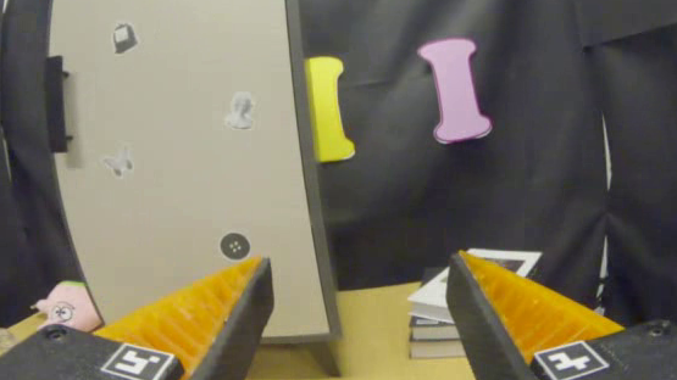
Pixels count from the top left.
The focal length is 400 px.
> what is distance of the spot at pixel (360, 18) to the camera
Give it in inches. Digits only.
39.0
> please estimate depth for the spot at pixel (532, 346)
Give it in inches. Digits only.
3.7
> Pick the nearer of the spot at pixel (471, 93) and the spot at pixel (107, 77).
spot at pixel (107, 77)
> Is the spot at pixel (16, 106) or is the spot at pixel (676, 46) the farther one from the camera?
spot at pixel (16, 106)
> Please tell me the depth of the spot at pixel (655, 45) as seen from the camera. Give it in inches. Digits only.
26.5
